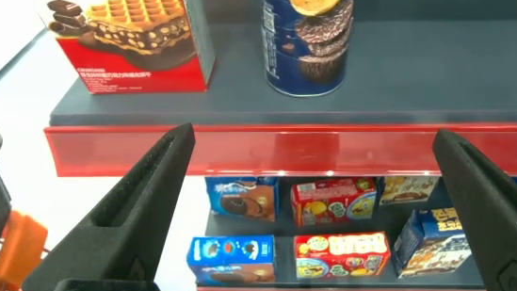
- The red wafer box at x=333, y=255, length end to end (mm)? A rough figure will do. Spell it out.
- One hundred forty-three millimetres.
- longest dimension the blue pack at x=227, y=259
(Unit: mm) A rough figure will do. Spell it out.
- One hundred thirty-one millimetres.
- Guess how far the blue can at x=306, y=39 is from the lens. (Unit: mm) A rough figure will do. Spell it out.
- Two hundred millimetres.
